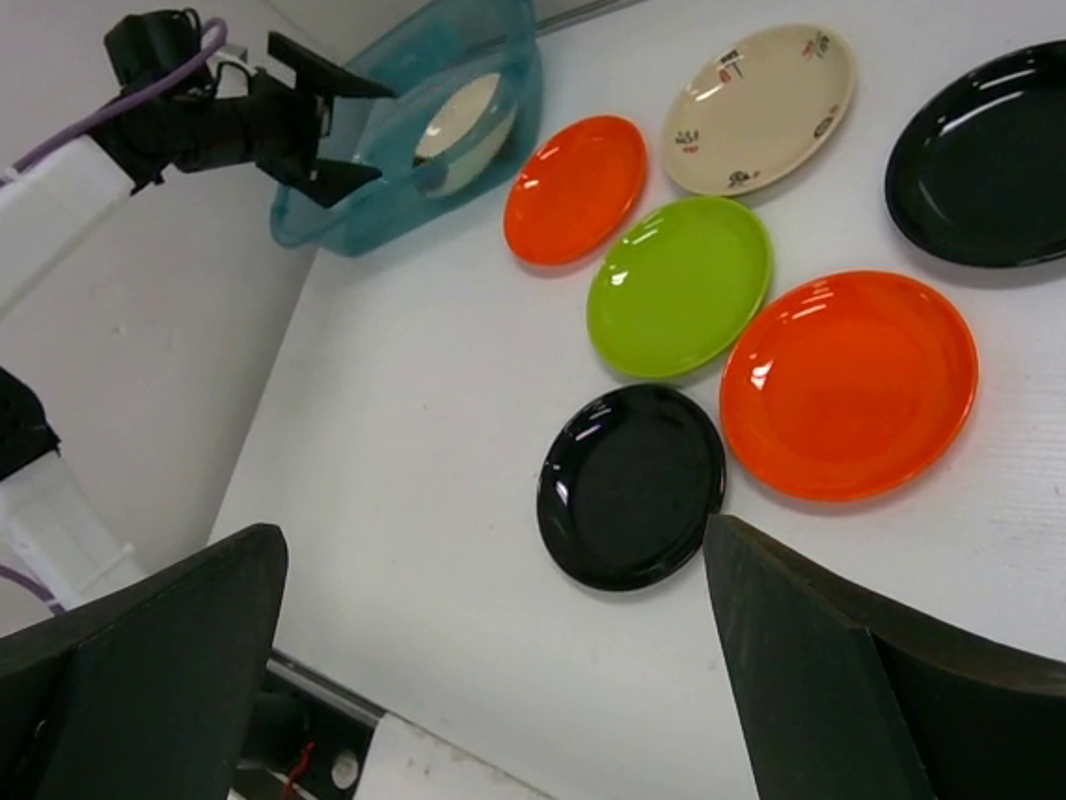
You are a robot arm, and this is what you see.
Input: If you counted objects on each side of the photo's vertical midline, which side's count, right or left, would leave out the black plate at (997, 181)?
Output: Left
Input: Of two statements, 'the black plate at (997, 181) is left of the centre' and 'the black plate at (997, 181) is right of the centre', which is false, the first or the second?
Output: The first
